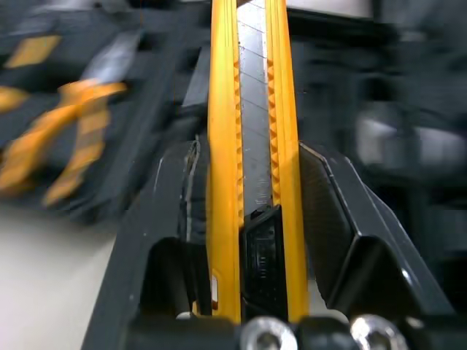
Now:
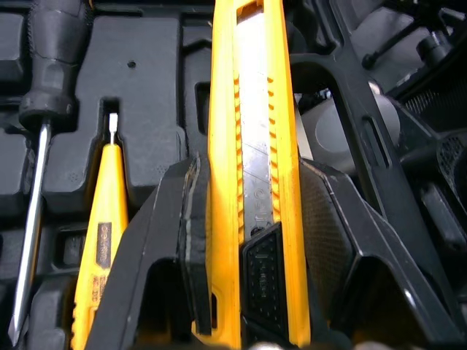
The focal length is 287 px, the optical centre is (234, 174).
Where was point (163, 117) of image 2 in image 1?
hidden
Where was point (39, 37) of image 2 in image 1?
hidden
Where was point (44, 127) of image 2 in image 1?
hidden
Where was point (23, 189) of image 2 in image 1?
hidden
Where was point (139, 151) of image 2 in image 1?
hidden
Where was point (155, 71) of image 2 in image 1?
hidden
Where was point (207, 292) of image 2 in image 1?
on the gripper
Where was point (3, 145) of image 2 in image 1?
hidden
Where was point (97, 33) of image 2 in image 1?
hidden
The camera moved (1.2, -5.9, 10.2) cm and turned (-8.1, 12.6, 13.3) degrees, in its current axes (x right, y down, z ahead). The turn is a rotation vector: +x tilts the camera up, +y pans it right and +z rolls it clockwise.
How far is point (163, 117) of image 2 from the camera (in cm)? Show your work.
In image 1: hidden, so can't triangulate
Estimated depth ≈ 12.6 cm
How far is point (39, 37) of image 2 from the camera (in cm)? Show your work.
In image 1: hidden, so can't triangulate
Estimated depth ≈ 13.3 cm
